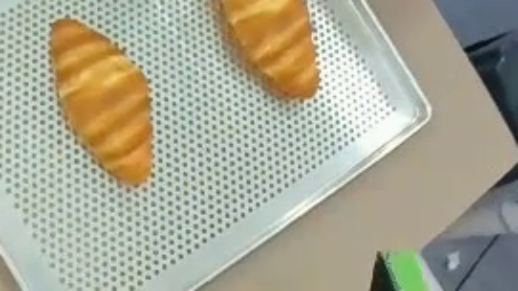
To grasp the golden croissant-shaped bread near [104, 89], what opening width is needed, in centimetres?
My estimate is 6.8 centimetres.
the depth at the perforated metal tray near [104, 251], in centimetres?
54.7 centimetres from the camera.
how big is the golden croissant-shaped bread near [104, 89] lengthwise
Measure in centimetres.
I make the golden croissant-shaped bread near [104, 89] about 12.3 centimetres.
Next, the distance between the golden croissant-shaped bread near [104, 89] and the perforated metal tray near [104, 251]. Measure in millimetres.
approx 134 millimetres
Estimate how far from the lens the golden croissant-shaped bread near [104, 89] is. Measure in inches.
The golden croissant-shaped bread near [104, 89] sits about 21.0 inches away.
